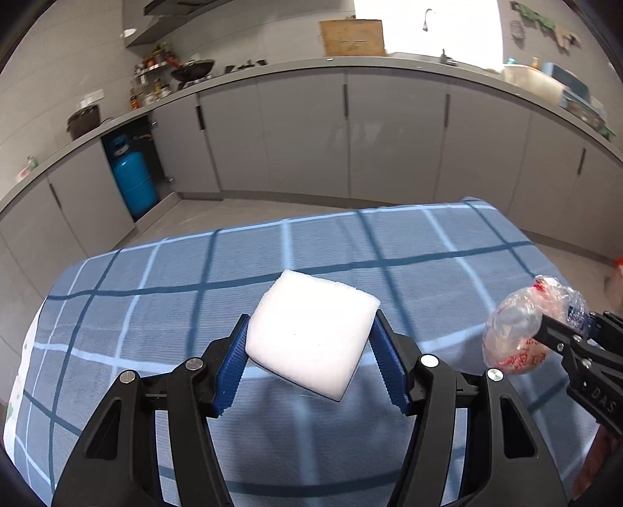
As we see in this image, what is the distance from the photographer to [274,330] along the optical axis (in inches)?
4.11

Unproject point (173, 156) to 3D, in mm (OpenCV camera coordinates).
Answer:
(-903, -666, 1325)

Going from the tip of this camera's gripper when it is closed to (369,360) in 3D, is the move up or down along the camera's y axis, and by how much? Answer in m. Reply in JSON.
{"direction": "down", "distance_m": 0.052}

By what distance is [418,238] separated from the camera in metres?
0.288

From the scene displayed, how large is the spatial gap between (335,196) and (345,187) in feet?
0.269

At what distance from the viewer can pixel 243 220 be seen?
1.291 meters

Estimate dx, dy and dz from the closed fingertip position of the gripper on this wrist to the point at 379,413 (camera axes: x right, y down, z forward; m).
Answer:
(0.053, 0.083, 0.018)

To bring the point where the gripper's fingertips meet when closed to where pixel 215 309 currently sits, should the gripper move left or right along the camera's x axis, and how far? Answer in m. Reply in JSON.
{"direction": "left", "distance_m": 0.097}

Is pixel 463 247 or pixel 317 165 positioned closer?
pixel 463 247

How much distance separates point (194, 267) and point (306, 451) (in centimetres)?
24.8

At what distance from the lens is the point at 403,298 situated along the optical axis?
223mm

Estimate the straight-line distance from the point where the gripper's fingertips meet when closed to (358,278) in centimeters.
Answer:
12.7

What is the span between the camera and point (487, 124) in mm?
683

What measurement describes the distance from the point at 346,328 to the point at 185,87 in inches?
69.48

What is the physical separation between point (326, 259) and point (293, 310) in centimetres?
16.3

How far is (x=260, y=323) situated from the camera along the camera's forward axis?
4.23 inches

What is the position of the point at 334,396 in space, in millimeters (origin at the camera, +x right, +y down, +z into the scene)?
(11, 59, 89)

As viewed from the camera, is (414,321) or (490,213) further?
(490,213)

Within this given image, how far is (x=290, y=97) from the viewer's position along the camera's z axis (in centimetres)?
91.2

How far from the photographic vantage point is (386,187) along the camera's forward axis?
1.077 m

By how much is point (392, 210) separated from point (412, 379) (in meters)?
0.301

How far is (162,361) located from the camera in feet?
0.626

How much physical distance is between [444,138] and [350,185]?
0.513 metres

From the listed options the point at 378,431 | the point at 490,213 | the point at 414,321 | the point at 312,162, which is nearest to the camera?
the point at 378,431

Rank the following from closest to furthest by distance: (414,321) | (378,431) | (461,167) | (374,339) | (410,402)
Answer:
(410,402) < (374,339) < (378,431) < (414,321) < (461,167)

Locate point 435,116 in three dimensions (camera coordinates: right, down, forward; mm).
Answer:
(521, -575, 768)
